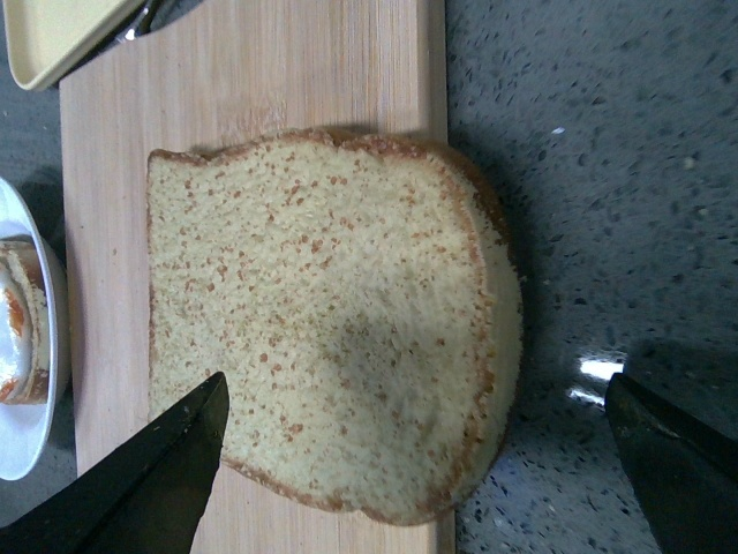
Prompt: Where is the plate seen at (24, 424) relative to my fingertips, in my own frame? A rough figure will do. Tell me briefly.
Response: 226 millimetres to the left, 151 millimetres down and 127 millimetres forward, relative to the hand.

